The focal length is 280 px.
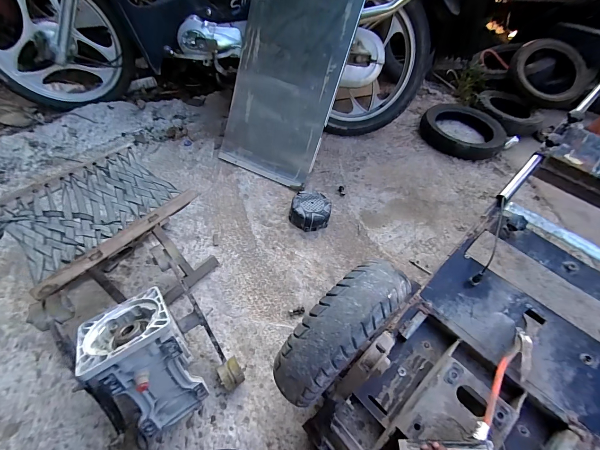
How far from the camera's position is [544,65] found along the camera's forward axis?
4.710 ft

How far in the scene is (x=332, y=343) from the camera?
37.9 cm

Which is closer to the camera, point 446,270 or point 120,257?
point 446,270

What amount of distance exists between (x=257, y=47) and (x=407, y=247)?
840mm

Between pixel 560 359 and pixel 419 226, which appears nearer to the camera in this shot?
pixel 560 359

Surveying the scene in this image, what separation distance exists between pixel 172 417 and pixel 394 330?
1.526 ft

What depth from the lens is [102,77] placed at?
1281 mm

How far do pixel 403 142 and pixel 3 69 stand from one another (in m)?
1.653

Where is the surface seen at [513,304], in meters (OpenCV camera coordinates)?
(0.468, 0.174, 0.624)

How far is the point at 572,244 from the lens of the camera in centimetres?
61.7

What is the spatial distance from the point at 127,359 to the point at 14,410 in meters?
0.372

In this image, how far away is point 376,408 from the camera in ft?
1.965

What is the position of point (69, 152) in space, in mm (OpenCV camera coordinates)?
(-864, -270, 1066)

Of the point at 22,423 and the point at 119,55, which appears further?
the point at 119,55

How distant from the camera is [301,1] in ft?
2.875

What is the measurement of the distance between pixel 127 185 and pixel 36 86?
1.137 metres

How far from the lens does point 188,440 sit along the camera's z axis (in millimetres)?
569

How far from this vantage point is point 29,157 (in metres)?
1.019

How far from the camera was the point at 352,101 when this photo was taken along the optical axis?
3.678ft

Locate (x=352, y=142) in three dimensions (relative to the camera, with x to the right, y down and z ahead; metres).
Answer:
(0.215, -0.340, 1.166)

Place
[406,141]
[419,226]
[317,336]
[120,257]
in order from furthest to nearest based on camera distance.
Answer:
[406,141]
[419,226]
[120,257]
[317,336]

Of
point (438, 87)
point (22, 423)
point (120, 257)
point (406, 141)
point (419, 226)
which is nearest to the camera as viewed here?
point (22, 423)

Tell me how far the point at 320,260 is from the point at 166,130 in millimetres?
859
